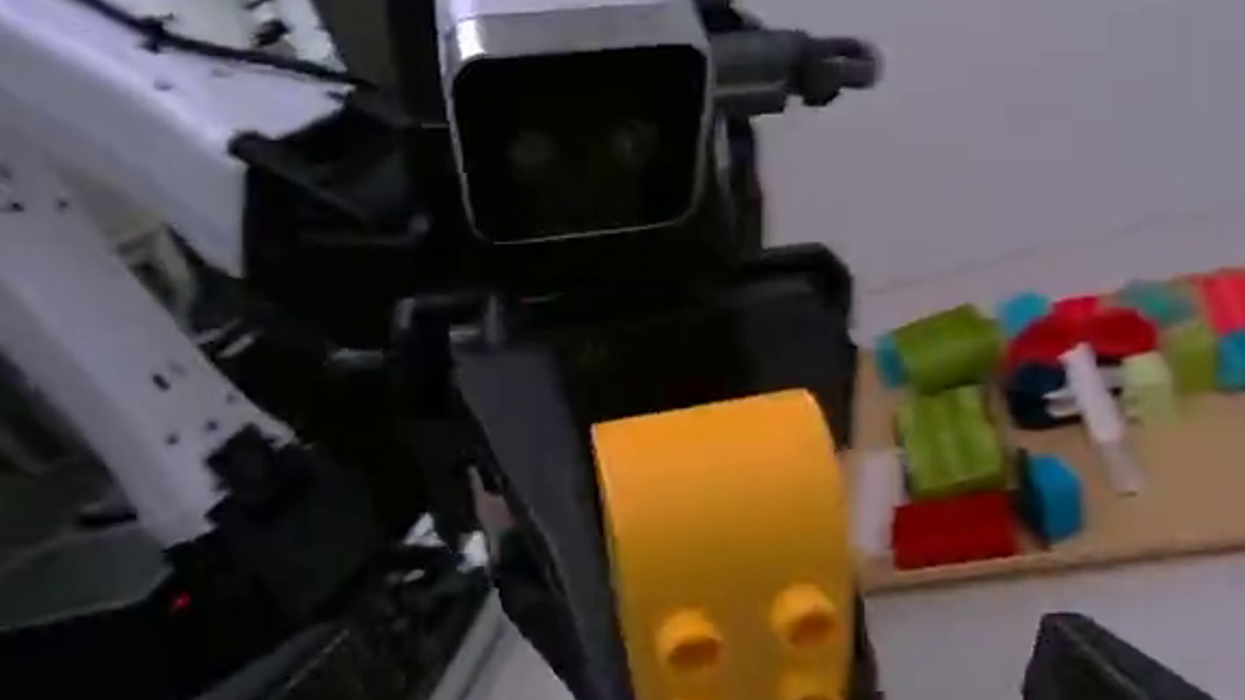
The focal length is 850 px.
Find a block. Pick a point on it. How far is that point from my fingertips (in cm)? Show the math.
Where the fingertips would meet: pixel (700, 666), depth ≈ 9.5 cm
Block: pixel (954, 454), depth ≈ 51.1 cm
Ahead = object depth - fingertip depth = 51.1 - 9.5 = 41.6 cm
Right of the fingertips ≈ 15.6 cm
Down from the fingertips ≈ 2.5 cm
Distance = √(ahead² + right² + down²) = √(41.6² + 15.6² + 2.5²) = 44.5 cm
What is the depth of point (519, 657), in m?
0.536
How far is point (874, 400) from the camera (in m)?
0.638
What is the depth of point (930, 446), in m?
0.524
